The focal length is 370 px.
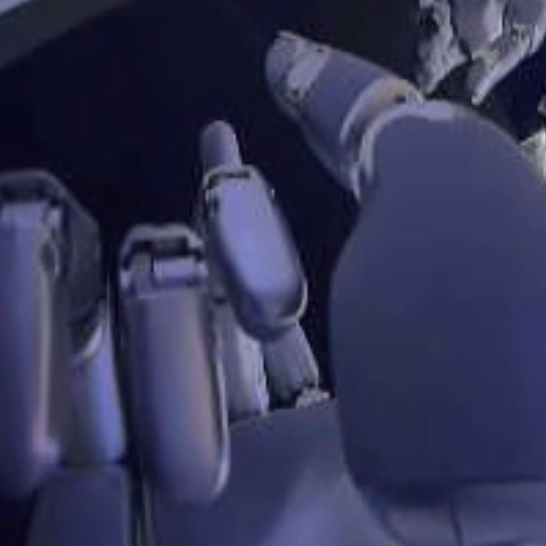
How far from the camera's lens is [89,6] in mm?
220

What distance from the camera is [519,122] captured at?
7.770 ft

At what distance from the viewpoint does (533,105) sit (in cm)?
225.1

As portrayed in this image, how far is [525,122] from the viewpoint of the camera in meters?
2.346

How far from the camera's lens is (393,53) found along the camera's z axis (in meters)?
1.123

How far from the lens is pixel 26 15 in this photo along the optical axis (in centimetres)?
17.1
